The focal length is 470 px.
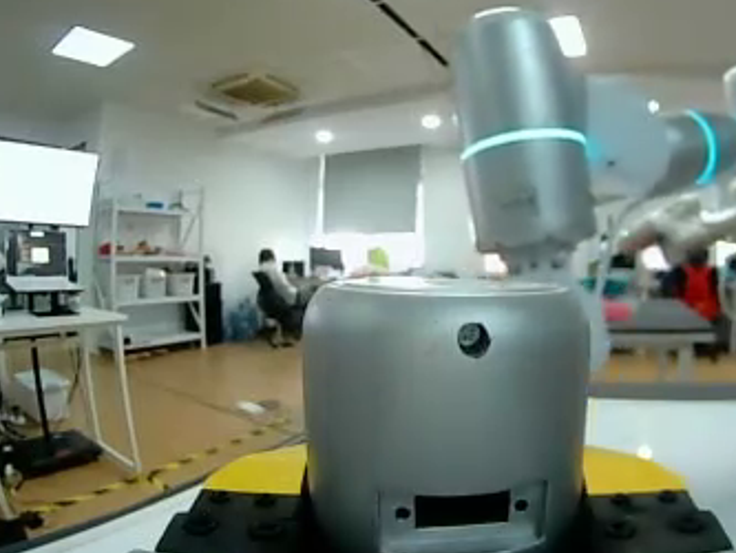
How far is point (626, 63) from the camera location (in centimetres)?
312.9

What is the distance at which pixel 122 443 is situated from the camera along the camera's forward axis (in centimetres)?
219.9

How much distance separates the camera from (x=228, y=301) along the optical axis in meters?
5.507

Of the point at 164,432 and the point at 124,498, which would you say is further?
the point at 164,432

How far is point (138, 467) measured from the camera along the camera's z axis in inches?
73.13

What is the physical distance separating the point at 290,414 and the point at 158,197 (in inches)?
123.73

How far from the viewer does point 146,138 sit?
4636 mm

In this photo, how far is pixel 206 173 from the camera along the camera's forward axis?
206.68 inches

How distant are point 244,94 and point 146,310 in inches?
96.43

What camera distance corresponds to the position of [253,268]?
5.765 meters

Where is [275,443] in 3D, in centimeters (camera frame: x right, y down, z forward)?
(-52.4, 89.6, 239.7)

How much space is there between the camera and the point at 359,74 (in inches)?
151.99

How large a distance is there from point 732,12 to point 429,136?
3.578 meters

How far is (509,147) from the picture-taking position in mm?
311

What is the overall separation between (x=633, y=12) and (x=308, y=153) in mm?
4409

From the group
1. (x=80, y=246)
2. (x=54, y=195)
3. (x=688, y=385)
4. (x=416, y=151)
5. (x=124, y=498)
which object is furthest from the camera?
(x=416, y=151)

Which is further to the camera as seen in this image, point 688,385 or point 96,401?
point 96,401

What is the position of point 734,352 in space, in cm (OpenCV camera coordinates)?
(345.7, 81.1, 344.5)

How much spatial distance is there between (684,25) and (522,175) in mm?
3318

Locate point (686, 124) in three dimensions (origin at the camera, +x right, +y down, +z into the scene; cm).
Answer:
(31.8, -15.3, 37.6)

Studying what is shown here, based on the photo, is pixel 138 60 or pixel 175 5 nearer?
pixel 175 5

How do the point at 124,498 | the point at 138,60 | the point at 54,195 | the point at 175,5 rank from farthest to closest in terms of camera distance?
the point at 138,60
the point at 175,5
the point at 54,195
the point at 124,498

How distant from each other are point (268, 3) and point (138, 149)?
2.697 m
